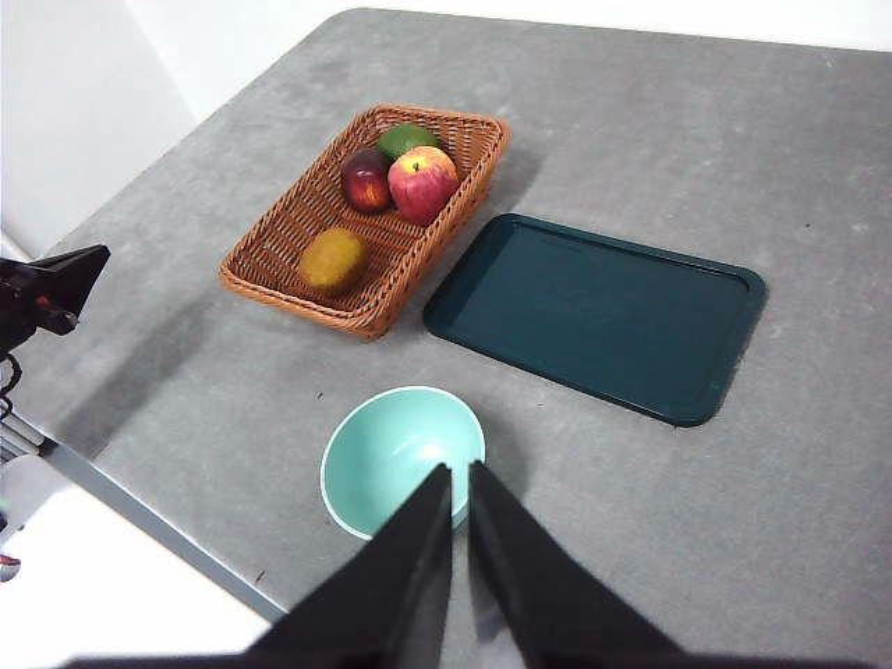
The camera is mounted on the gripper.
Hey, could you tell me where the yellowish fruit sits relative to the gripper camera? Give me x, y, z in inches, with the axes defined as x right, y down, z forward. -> [-4.6, -2.9, 23.9]
